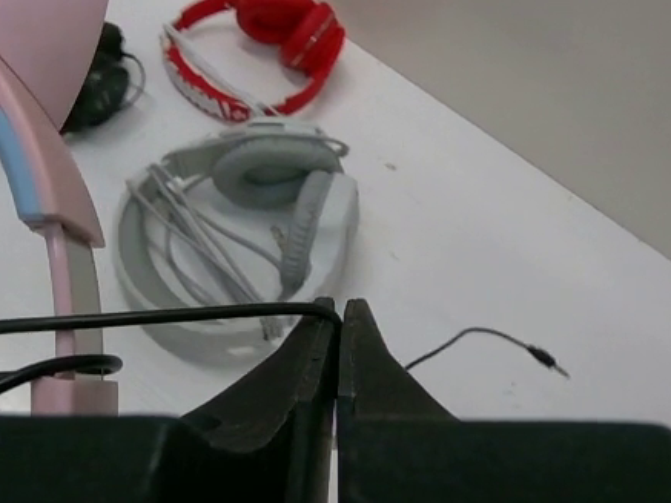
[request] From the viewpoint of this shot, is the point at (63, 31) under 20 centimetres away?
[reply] yes
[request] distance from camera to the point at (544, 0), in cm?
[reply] around 59.6 centimetres
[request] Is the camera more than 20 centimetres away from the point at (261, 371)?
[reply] no
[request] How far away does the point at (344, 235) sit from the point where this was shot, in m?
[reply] around 0.496 metres
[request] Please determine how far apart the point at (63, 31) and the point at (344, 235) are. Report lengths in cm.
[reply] around 36.8 centimetres
